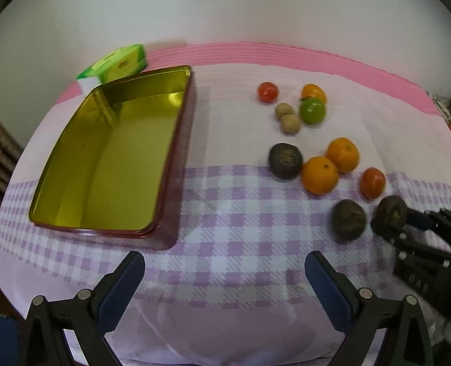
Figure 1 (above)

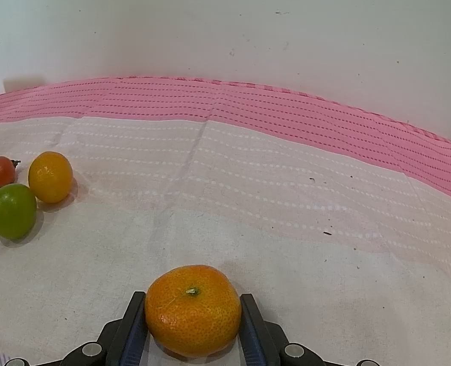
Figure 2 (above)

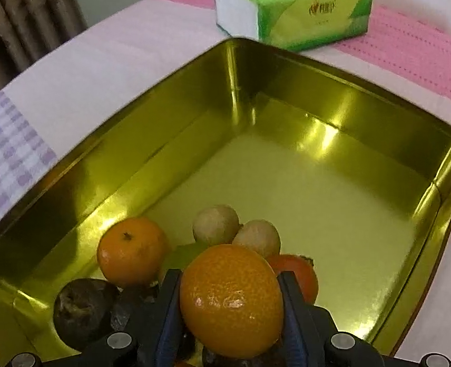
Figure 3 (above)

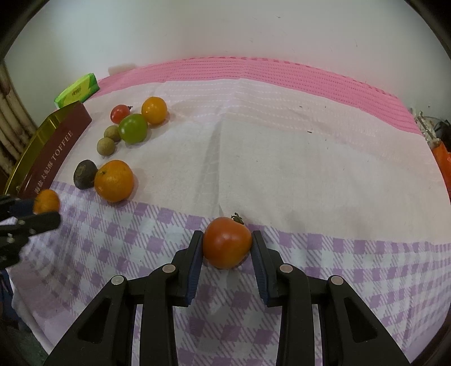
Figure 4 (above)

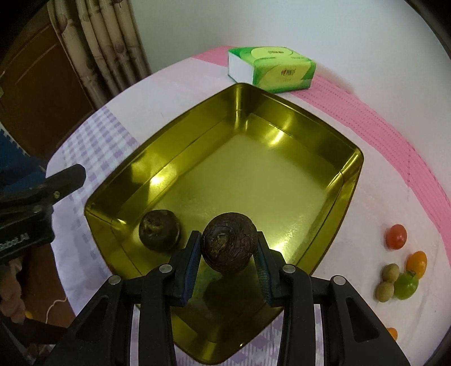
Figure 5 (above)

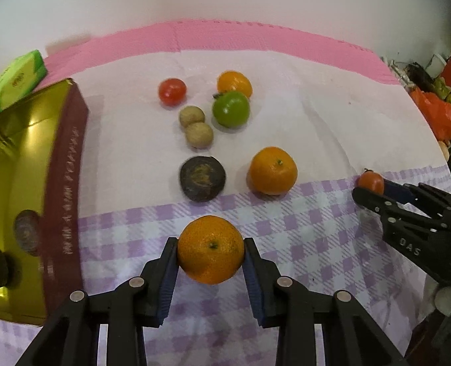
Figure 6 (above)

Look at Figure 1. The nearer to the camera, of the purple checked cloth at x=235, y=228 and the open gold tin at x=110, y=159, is the purple checked cloth.
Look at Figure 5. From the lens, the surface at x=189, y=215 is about 16.8 cm away.
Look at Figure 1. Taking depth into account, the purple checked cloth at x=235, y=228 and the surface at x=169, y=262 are 6.6 cm apart.
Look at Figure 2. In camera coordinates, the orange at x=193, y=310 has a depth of 8.7 cm.
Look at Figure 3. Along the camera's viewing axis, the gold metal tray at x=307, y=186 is 19.1 cm out.
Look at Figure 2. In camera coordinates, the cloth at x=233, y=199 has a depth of 18.0 cm.
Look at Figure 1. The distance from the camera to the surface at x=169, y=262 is 15.4 cm.
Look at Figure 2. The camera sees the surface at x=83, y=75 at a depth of 38.4 cm.
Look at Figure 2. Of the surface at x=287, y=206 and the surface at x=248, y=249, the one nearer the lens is the surface at x=248, y=249.
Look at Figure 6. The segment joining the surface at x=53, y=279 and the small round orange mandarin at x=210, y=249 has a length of 10.5 cm.
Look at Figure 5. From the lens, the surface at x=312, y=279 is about 7.2 cm away.
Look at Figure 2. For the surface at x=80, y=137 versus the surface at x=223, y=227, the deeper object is the surface at x=80, y=137.
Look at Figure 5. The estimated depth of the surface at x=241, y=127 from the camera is 21.6 cm.
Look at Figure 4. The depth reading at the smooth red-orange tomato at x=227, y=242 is 10.1 cm.
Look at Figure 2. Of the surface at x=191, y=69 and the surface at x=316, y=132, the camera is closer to the surface at x=316, y=132.
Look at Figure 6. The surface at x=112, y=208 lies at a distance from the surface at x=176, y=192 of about 5.6 cm.
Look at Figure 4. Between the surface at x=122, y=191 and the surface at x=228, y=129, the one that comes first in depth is the surface at x=122, y=191.
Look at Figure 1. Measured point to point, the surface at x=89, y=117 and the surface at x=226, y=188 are 25.2 cm apart.
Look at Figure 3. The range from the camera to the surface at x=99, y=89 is 28.3 cm.
